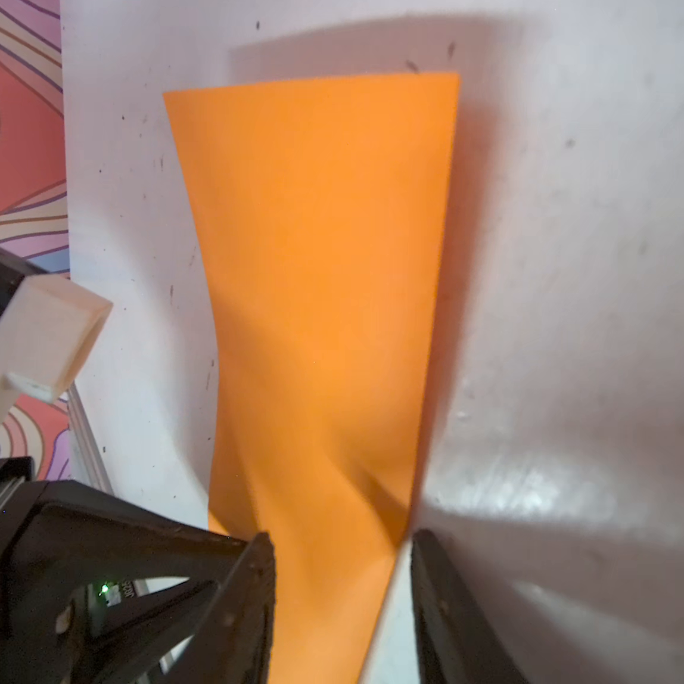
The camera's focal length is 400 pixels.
**Question:** What's the horizontal offset of the orange sheet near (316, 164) from the tool tip in this view? Use a full sentence.
**Answer:** Seen from the wrist camera, the orange sheet is offset from the fingertips by 0.009 m to the left.

**Question:** Estimate the distance from the camera to the orange sheet. Use a full sentence.
**Answer:** The photo places the orange sheet at a depth of 0.096 m.

